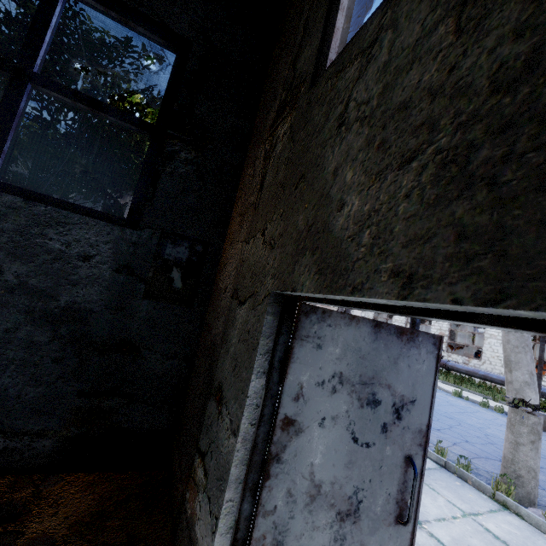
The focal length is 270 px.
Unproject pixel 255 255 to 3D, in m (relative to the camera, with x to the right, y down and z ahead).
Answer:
(-0.15, -0.15, 2.28)

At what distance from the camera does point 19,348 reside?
2.66 metres

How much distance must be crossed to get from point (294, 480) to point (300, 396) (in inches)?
20.2

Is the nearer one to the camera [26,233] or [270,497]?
[270,497]

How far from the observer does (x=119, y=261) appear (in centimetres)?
302

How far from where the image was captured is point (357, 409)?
1.85 metres

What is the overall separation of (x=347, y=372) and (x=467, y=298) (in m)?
1.32

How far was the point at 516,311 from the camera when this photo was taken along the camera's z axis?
61cm

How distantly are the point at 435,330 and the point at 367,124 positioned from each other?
93.6 feet

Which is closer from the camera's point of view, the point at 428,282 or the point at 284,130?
the point at 428,282

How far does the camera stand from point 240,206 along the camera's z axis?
3.26 metres

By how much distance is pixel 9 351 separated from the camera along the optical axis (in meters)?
2.63

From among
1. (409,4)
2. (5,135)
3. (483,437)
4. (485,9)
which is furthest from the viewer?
(483,437)

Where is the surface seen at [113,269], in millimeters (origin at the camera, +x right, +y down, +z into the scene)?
(-1750, -42, 3002)

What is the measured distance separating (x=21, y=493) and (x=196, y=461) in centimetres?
166

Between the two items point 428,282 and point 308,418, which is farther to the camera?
point 308,418

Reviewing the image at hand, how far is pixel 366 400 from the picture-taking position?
1.88 meters

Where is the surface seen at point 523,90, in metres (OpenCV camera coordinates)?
(0.64, -0.47, 0.70)

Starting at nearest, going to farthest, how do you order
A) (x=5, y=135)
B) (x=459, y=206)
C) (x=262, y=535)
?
(x=459, y=206), (x=262, y=535), (x=5, y=135)

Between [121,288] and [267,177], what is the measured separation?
2003 mm

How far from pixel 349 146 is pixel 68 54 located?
687cm

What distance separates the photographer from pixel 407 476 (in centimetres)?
191

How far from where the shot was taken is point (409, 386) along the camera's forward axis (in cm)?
197
